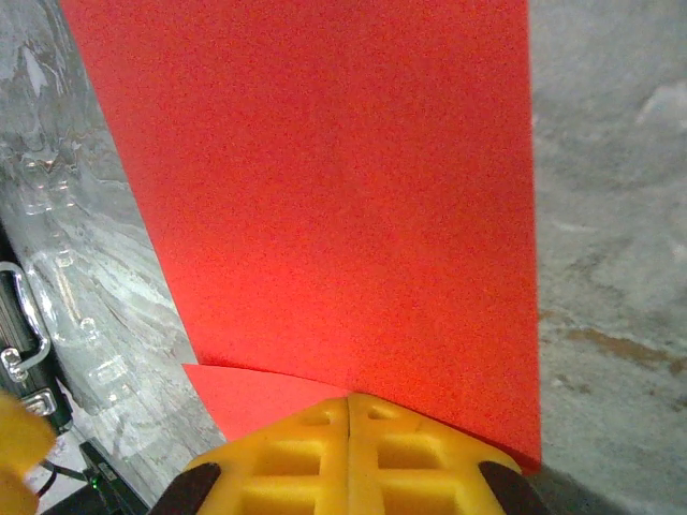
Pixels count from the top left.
Please tell me if, in the camera image, the end effector must shift up or down to be aimed at the red paper sheet at (325, 155).
up
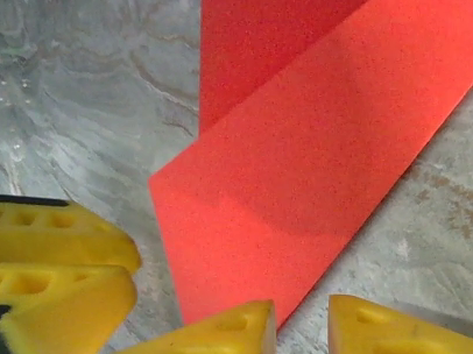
Please tell me if, in the camera image, the end effector must shift up or down to be aimed at the red paper at (263, 202).
up
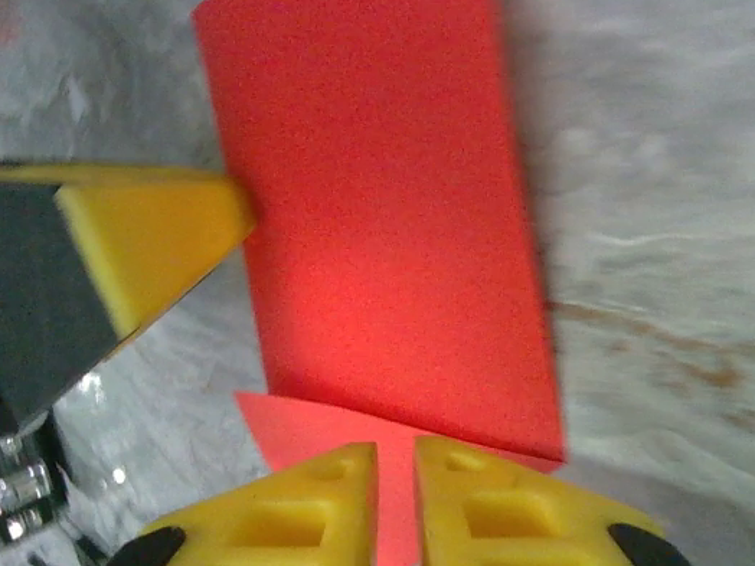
Please tell me if, in the camera image, the end effector must shift up or down to be aimed at the red paper sheet at (355, 68).
up
